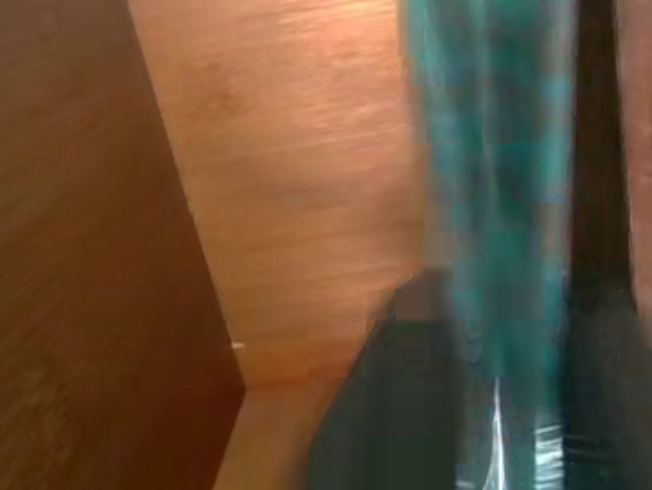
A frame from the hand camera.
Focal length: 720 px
depth of the spot at [567, 403]:
7.1cm
depth reading for the spot at [578, 450]:
6.8cm
lens-to-spot at [489, 326] distance:
7.4cm
true distance the spot at [465, 296] to the spot at [567, 403]:
1.5cm
range to the spot at [465, 296]:
7.5cm
viewer distance to the spot at [560, 385]:
7.3cm
range to the spot at [605, 450]:
6.3cm
